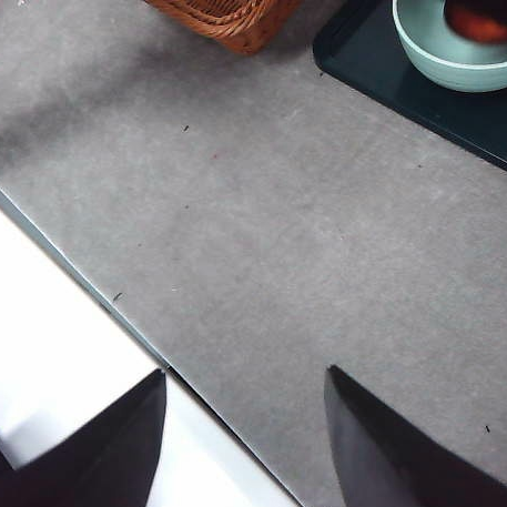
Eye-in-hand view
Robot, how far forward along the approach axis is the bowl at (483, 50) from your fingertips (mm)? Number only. 301
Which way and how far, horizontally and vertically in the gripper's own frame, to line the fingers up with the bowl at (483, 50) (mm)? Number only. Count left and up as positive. (-178, 86)
